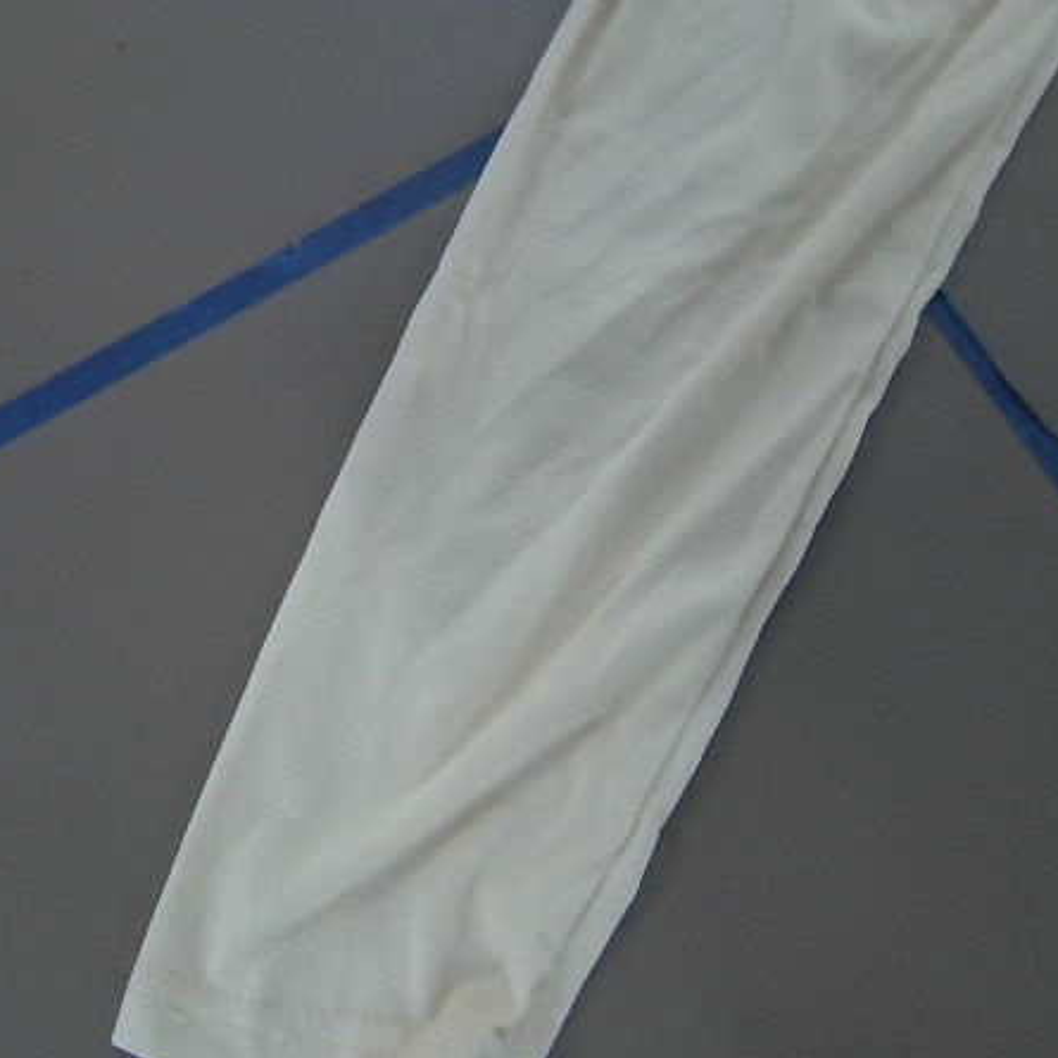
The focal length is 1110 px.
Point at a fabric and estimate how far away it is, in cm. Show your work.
Location: (721, 208)
Edge pixels: (371, 404), (769, 609)
Size in pixels = √((769 − 371)² + (609 − 404)²) = 448 px
Real size ≈ 10.8 cm
Distance = focal length × real size / size in pixels = 1110 × 10.8 / 448 = 26.8 cm
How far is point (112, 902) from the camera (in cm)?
25.6
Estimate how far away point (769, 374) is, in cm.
27.5
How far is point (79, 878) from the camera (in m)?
0.257
